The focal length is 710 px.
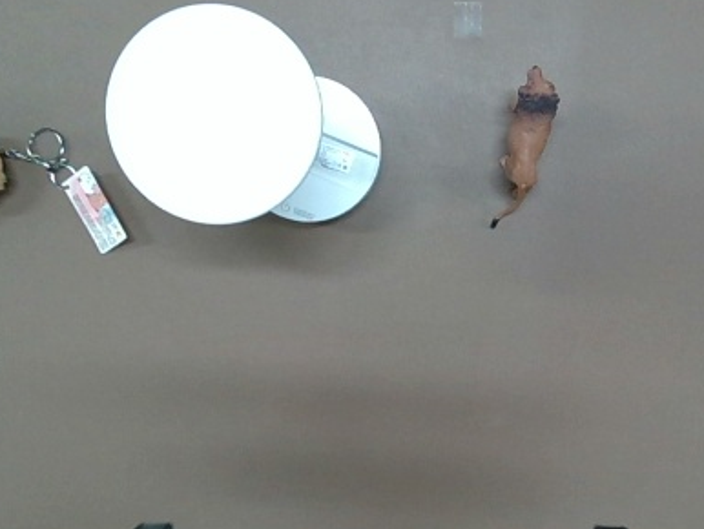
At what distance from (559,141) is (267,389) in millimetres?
336

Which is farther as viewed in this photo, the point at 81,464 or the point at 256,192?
the point at 81,464

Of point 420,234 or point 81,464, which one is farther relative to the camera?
point 81,464

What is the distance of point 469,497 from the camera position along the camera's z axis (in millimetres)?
635

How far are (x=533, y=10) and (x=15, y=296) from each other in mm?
510

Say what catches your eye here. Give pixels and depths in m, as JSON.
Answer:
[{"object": "round disc", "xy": [210, 112], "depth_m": 0.394}]

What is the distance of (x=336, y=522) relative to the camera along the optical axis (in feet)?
2.119

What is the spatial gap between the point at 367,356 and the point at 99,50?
34.5cm

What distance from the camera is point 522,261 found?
0.611 meters

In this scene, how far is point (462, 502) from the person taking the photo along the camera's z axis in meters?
0.635

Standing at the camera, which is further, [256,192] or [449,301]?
[449,301]

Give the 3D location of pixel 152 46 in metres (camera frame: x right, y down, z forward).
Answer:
(-0.106, -0.117, 0.393)

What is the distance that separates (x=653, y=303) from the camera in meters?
0.605

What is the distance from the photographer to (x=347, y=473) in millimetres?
641

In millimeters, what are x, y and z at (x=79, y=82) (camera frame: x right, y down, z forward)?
(-228, -153, 624)

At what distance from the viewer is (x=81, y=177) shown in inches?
24.56

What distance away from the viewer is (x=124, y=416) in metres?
0.650

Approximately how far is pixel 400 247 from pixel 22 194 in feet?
1.070
